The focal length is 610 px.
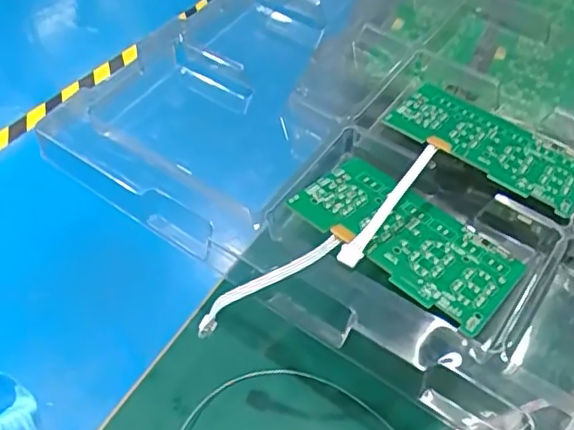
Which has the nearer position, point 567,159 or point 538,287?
point 538,287

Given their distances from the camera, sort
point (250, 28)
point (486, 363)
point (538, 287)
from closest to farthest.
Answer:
1. point (486, 363)
2. point (538, 287)
3. point (250, 28)

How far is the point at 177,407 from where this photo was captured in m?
0.383

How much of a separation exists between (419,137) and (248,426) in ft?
0.720

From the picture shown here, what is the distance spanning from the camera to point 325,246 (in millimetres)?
354

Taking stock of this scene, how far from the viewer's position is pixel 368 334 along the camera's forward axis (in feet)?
1.051

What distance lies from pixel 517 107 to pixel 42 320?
1.177m

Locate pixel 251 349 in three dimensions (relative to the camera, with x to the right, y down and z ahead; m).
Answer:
(-0.024, 0.091, 0.411)

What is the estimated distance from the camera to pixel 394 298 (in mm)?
339

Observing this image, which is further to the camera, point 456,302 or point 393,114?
point 393,114

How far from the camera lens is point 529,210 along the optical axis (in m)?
0.380

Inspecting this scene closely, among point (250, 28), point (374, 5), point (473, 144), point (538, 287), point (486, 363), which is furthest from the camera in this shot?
point (374, 5)

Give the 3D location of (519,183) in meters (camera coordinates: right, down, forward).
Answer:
(0.146, -0.020, 0.389)

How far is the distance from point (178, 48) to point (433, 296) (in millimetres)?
272

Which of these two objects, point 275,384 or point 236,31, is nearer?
point 275,384

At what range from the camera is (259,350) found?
41.1 centimetres

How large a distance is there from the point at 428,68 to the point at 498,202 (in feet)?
0.496

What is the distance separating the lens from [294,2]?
1.809 ft

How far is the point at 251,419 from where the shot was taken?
38.1 cm

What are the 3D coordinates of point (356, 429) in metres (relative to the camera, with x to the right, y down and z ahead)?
(0.043, 0.134, 0.383)

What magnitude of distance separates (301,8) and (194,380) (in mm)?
346

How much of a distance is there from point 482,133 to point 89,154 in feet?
0.888

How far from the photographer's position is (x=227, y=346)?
1.343 feet
